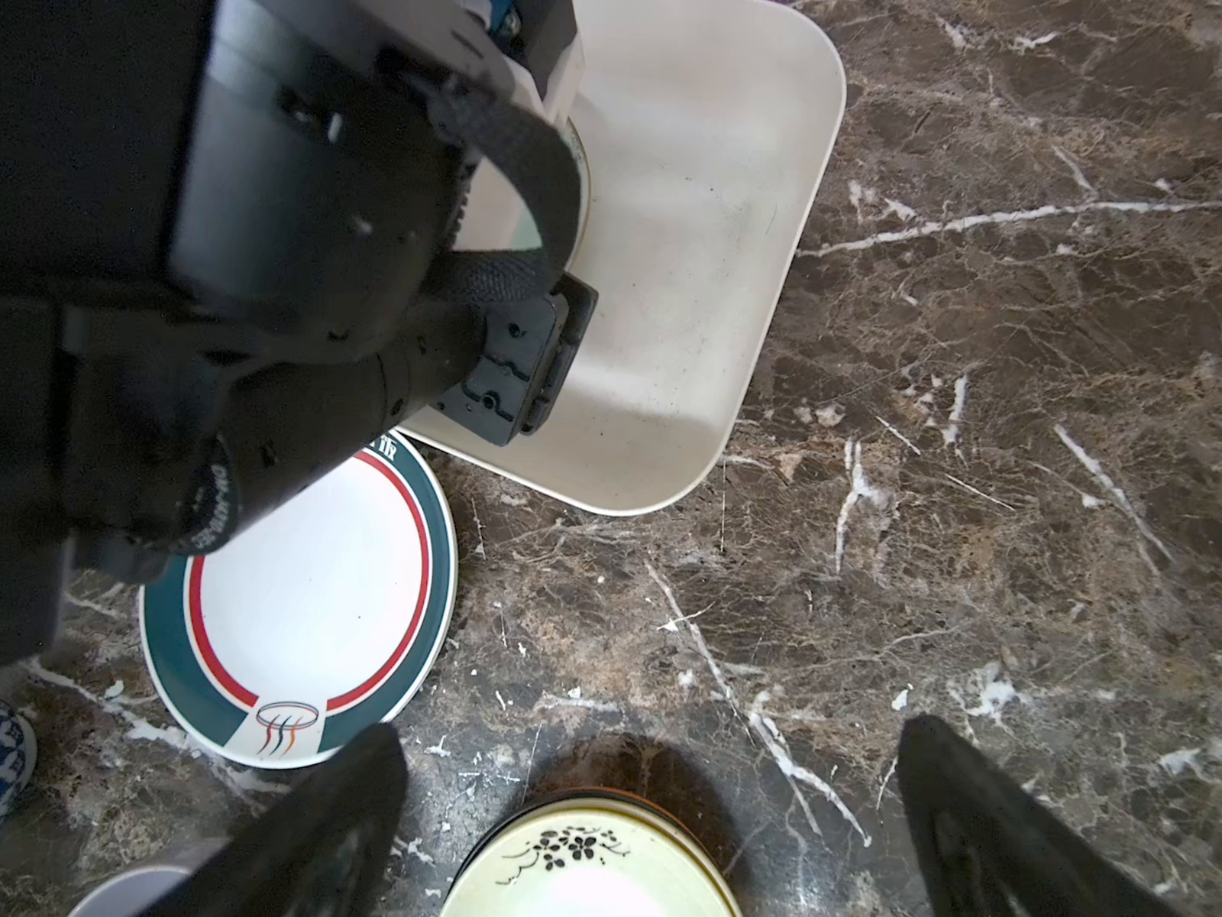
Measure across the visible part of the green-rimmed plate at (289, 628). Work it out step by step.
Physical span: about 17.4 cm
Edges: (168, 707), (454, 538)
Apparent span = sqrt((454 - 168)^2 + (707 - 538)^2) = 332 px
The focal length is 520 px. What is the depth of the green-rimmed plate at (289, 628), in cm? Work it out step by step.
Distance from the camera = focal length * physical span / apparent span = 520 * 17.4 / 332 = 27.3 cm
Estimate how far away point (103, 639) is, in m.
0.309
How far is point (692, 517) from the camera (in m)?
0.294
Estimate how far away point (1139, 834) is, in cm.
25.2
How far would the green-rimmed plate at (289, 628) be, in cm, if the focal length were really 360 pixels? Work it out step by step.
Distance from the camera = focal length * physical span / apparent span = 360 * 17.4 / 332 = 18.9 cm
